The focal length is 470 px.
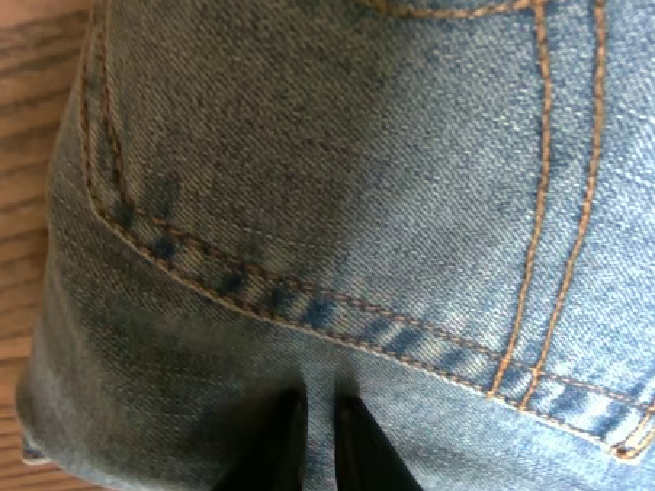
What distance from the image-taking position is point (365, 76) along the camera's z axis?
0.274 feet

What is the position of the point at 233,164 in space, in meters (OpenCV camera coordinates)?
(-0.017, -0.015, 0.087)

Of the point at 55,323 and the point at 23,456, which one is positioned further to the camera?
the point at 23,456

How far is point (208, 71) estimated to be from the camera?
0.268 feet

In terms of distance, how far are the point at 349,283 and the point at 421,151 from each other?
30 mm

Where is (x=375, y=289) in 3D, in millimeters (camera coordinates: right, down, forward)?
(10, 9, 98)

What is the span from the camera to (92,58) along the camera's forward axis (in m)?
0.09

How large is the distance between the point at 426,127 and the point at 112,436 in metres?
0.10

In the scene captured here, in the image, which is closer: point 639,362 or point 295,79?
point 295,79

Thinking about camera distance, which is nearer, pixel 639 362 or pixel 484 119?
pixel 484 119

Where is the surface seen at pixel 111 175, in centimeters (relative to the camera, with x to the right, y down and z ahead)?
(-4.1, -1.3, 8.9)

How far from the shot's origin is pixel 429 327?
0.10 m

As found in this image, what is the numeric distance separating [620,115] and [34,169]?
126mm

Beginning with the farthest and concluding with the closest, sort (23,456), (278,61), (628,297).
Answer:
(23,456), (628,297), (278,61)

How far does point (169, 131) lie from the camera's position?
0.280ft

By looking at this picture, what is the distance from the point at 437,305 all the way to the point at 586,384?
4.3 cm

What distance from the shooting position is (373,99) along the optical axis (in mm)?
85

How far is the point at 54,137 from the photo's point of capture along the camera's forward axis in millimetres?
107

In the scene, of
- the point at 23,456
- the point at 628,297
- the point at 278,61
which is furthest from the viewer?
the point at 23,456

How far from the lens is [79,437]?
11.1 cm

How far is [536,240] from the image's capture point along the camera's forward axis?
0.10 metres

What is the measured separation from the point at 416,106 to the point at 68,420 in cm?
10.6
